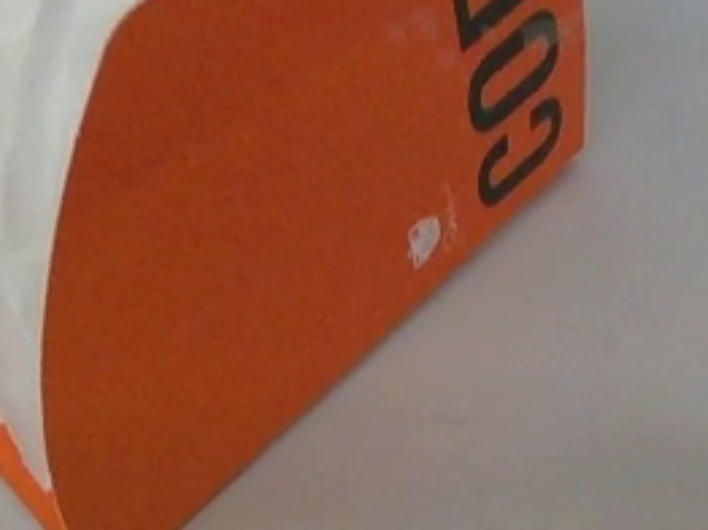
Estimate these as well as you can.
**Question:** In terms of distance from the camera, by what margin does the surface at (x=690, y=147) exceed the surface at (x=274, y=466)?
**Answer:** Around 0.040 m, I think.

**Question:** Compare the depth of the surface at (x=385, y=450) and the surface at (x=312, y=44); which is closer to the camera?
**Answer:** It's the surface at (x=312, y=44).

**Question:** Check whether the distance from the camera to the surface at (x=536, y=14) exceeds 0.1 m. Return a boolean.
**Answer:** true

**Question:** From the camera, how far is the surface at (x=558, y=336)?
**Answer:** Approximately 0.203 m.

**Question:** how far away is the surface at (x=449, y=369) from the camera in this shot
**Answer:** I'd say 0.200 m.

